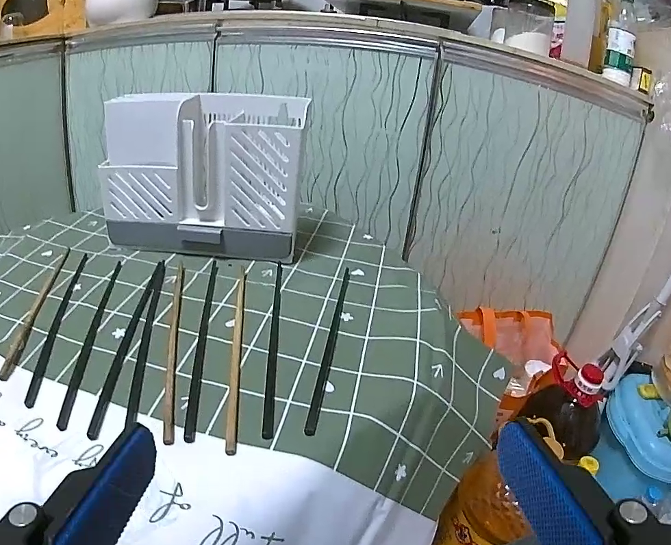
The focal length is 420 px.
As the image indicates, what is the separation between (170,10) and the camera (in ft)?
3.06

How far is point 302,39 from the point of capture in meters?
0.73

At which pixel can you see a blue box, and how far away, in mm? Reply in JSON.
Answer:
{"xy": [652, 437], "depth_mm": 532}

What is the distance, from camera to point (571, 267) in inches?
31.78

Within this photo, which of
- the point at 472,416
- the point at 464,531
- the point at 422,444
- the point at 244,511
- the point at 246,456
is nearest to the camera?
the point at 244,511

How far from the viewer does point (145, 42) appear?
76.9cm

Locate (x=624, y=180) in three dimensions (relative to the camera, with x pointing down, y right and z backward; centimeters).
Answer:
(-20.1, 58.5, -69.8)

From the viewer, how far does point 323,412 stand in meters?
0.30

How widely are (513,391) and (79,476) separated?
755 mm

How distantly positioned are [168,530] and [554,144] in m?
0.83

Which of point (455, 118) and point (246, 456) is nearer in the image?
point (246, 456)

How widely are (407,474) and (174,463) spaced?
18.9cm

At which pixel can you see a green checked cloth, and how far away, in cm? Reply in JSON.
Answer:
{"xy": [384, 353], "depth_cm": 36.8}

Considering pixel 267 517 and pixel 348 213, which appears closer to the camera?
pixel 267 517

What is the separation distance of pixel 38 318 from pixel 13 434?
15.2 cm

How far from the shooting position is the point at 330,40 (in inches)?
28.27

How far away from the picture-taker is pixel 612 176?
702mm

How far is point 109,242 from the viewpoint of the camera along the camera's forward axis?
0.49 meters

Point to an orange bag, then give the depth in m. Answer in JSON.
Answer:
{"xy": [507, 333], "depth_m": 0.769}

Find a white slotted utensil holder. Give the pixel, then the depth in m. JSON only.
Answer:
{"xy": [203, 182], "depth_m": 0.449}

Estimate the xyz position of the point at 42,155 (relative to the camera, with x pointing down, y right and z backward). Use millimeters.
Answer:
(-316, -736, -851)
